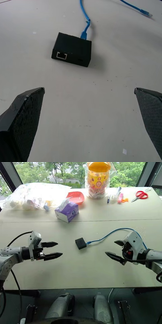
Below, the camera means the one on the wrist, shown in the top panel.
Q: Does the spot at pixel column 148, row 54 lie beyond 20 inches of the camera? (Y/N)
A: N
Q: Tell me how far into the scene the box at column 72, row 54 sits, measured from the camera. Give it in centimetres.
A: approx. 19.2 centimetres
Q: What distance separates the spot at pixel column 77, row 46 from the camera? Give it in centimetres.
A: approx. 20.5 centimetres
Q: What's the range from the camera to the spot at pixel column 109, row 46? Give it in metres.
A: approx. 0.255 metres
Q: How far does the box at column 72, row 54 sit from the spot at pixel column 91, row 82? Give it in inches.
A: approx. 2.0 inches
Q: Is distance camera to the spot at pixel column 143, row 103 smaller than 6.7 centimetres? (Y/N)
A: N
